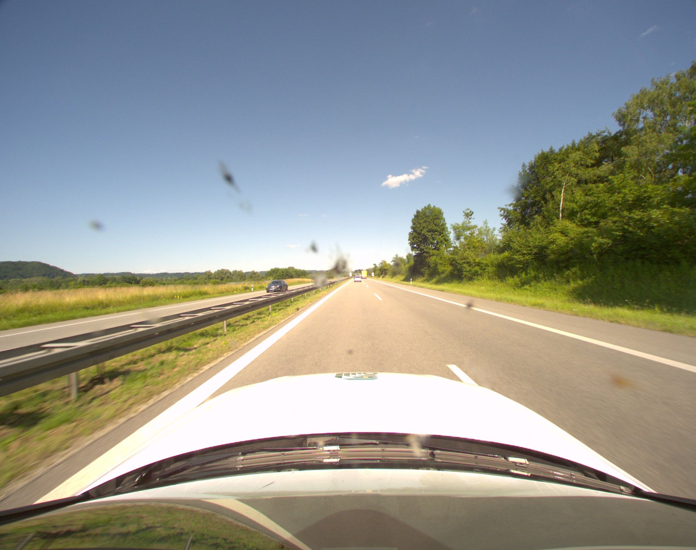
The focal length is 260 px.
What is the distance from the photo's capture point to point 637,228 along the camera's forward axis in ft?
39.9

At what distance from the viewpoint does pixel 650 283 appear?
36.4 ft

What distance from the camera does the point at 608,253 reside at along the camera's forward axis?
1394 cm

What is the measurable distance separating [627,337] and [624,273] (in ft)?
30.8

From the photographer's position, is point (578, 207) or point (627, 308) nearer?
point (627, 308)

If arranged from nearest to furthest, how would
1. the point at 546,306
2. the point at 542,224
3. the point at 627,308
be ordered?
the point at 627,308
the point at 546,306
the point at 542,224

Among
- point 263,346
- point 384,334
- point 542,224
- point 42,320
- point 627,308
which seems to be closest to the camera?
point 263,346

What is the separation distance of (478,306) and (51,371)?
13.0 meters

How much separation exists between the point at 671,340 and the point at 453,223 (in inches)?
1028

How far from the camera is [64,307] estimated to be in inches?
701

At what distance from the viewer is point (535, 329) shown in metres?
6.91

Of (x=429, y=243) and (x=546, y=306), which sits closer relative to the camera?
(x=546, y=306)

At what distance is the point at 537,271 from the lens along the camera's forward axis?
1835cm

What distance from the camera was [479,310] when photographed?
10649mm

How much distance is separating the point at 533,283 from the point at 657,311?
874cm

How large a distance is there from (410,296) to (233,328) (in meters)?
12.6

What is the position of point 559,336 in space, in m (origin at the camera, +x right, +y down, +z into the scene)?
(4.88, 1.48, 6.16)

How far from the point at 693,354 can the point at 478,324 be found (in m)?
3.87

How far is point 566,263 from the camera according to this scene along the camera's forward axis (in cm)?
1616

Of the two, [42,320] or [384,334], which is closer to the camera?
[384,334]

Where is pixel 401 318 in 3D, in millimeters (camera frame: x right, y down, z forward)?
(1697, 1531, 9069)

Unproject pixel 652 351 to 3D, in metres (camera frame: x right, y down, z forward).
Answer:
(5.60, 1.44, 4.88)

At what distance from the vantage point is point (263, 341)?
19.9 feet
